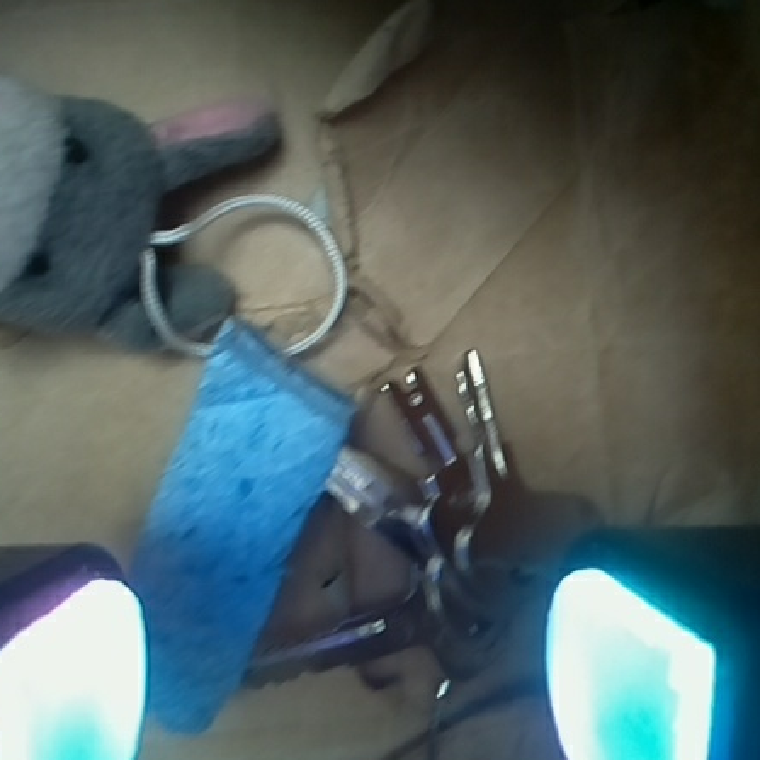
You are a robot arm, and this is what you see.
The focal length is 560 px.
Of the silver keys and the light blue sponge, the one farther from the camera is the silver keys.
The length of the light blue sponge is about 7 cm.
The segment joining the silver keys at column 437, row 473 and the light blue sponge at column 238, row 522 has a length of 4 cm.
